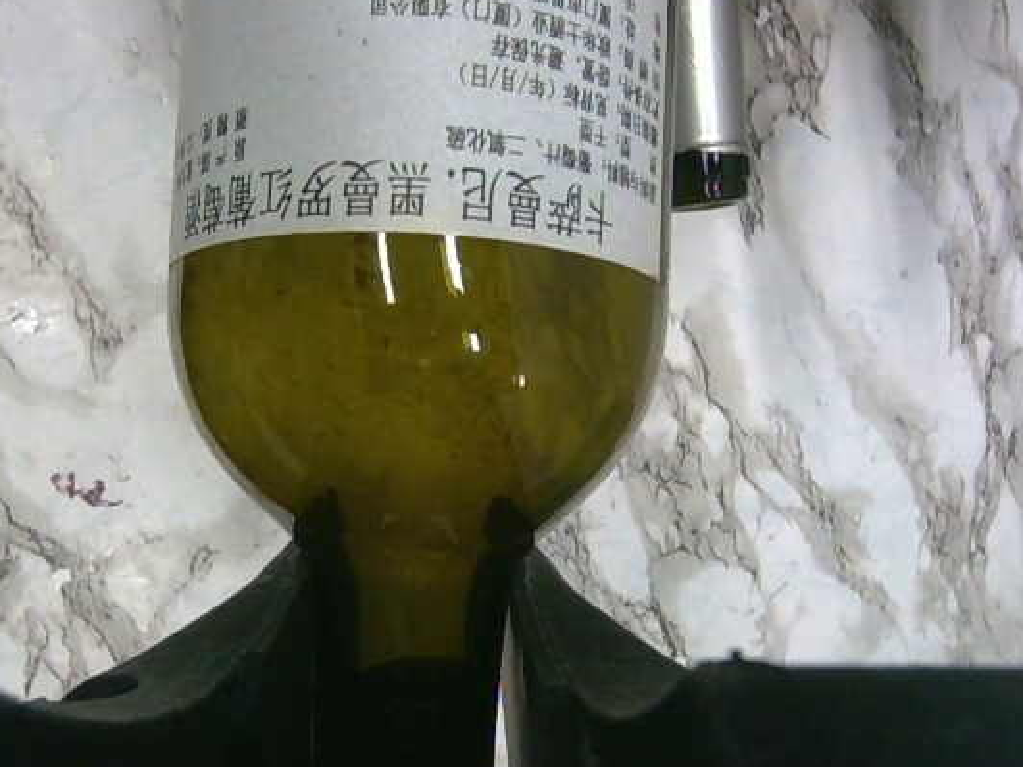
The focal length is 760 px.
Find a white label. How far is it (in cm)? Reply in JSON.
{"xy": [439, 104], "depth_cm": 8.2}
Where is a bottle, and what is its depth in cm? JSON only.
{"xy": [418, 312], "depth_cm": 8.6}
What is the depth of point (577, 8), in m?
0.087
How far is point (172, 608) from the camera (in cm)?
29.2
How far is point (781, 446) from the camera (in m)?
0.341
